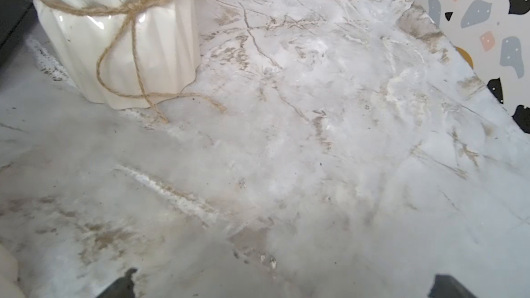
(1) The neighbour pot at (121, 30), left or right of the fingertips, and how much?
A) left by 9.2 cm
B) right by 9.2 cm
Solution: A
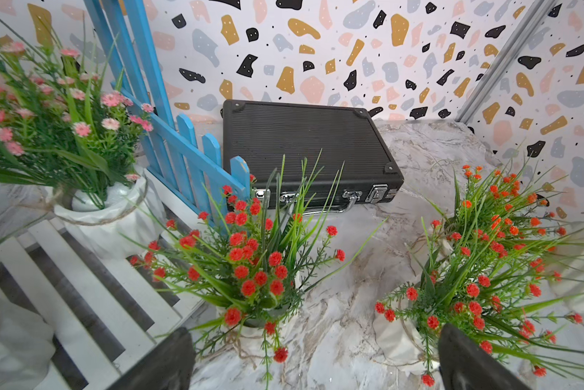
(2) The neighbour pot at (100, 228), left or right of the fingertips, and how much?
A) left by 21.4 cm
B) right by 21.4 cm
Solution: A
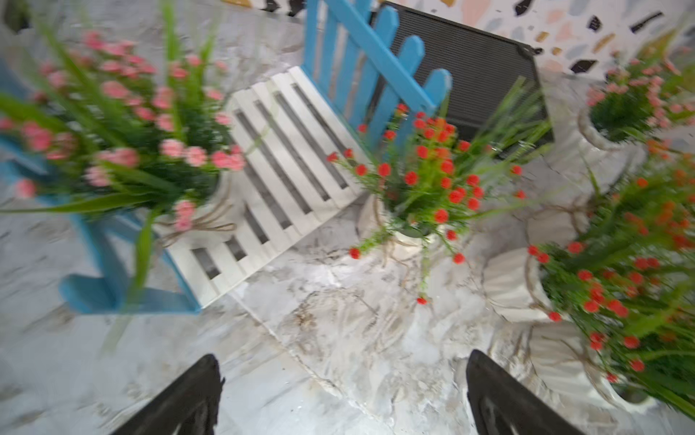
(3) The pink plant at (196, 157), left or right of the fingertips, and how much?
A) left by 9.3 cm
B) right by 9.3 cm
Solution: A
